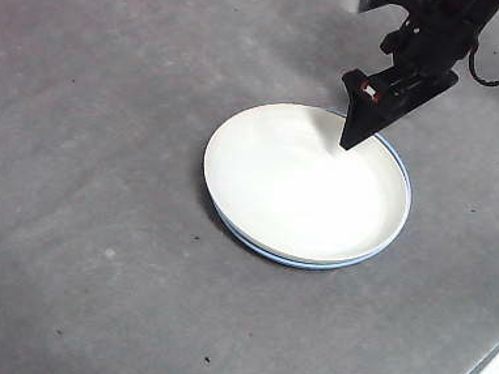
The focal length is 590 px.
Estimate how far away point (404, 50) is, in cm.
54.5
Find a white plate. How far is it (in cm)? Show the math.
Pixel: (313, 202)
Edges: (211, 140), (396, 232)
Size in pixels = √((396 - 211)² + (232 - 140)²) = 207 px
Actual size ≈ 20.2 cm
Distance from the camera = focal length × actual size / size in pixels = 590 × 20.2 / 207 = 57.6 cm
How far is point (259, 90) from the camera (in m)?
0.671
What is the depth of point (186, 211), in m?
0.572
